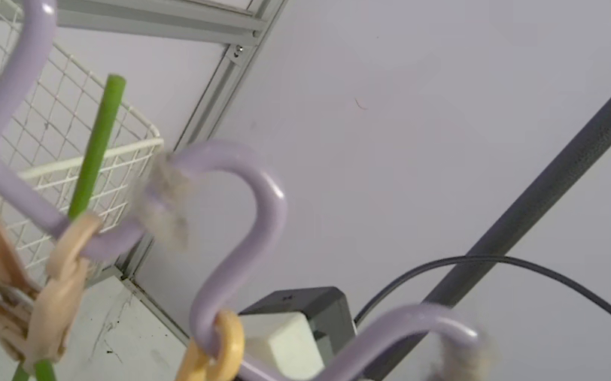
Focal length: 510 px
Find how much deeper the surface at <358, 111> is than the surface at <208, 330> in this image.
A: 53.8 cm
B: 91.5 cm
A: 53.8 cm

What's the depth to the surface at <559, 270>?
A: 162.5 cm
B: 99.8 cm
C: 61.3 cm
C: 61.3 cm

camera to the surface at <544, 372> distance pls
A: 96.7 cm
B: 63.5 cm
B: 63.5 cm

Is the surface at <606, 376> less than 30 cm from the camera?
A: No
B: Yes
A: No

How far away does the surface at <307, 149> sit from the point where this was shot?
A: 17.3 cm
B: 34.0 cm
C: 131.3 cm
D: 66.8 cm
D: 66.8 cm

The surface at <208, 330> to the surface at <358, 111>, how far?
A: 55.6 cm
B: 21.0 cm
C: 34.1 cm
A: 55.6 cm

